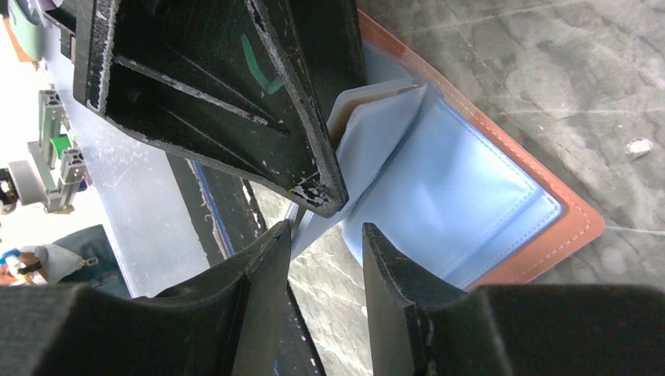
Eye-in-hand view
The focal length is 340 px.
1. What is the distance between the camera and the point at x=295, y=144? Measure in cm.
About 10.8 cm from the camera.
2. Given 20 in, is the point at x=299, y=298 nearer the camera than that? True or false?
true
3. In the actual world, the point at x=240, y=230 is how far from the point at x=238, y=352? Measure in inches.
Just about 9.2 in.
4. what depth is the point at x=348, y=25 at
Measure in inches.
5.3 in.
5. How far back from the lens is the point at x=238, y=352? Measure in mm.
Maybe 70 mm.
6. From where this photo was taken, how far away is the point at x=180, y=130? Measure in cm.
Roughly 11.0 cm from the viewpoint.
